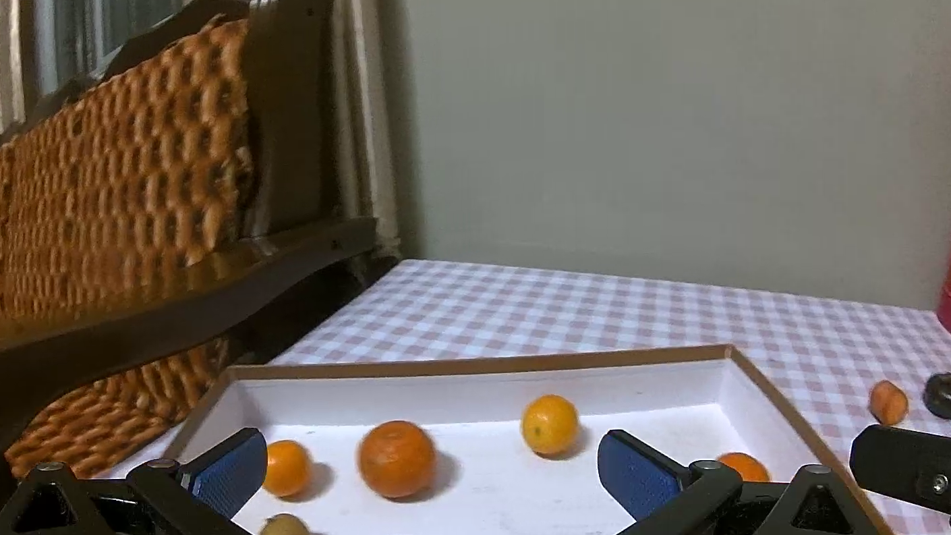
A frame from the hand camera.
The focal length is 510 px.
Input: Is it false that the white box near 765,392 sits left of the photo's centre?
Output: Yes.
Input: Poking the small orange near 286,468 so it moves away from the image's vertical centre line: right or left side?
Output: Right.
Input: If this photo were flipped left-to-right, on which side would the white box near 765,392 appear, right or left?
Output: Left.
